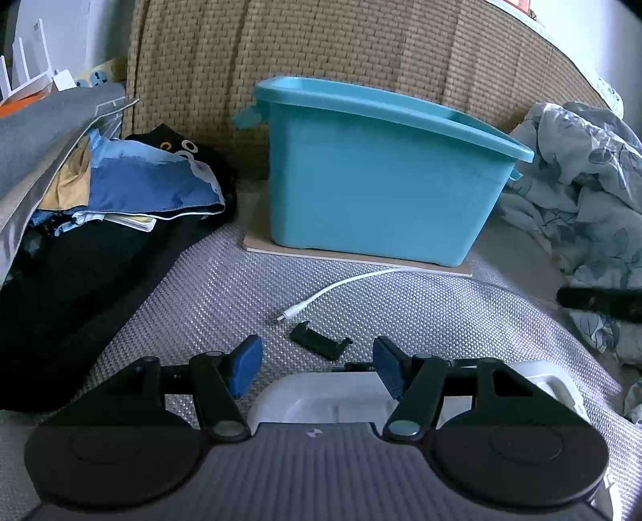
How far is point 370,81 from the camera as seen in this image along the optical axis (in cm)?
39.4

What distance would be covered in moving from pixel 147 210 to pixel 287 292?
15.4 centimetres

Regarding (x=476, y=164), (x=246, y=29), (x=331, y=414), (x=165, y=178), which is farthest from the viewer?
(x=246, y=29)

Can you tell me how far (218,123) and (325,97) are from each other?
0.958 ft

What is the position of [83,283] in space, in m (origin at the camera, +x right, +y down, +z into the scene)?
(-0.180, 0.012, 0.178)

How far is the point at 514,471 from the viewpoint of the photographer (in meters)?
0.04

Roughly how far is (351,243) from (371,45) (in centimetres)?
33.0

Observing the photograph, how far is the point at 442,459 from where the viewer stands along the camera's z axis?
4.8 cm

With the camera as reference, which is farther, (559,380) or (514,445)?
(559,380)

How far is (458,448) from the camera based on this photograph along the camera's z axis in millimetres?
50

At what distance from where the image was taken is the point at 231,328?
21.0cm

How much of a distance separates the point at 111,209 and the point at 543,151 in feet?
1.73

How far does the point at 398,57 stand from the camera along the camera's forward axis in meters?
0.37

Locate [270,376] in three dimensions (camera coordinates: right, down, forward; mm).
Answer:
(-31, 70, 183)

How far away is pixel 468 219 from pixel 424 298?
0.297ft

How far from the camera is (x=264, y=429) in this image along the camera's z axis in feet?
0.20

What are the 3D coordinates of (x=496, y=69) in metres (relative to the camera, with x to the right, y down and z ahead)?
(0.325, -0.360, 0.381)

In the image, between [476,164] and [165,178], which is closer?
[476,164]

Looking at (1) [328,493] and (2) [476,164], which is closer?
(1) [328,493]

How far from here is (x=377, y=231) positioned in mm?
280

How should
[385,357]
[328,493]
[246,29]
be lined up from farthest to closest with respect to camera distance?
[246,29]
[385,357]
[328,493]

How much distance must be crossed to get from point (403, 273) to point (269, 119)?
7.56 inches

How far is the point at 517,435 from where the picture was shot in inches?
1.91
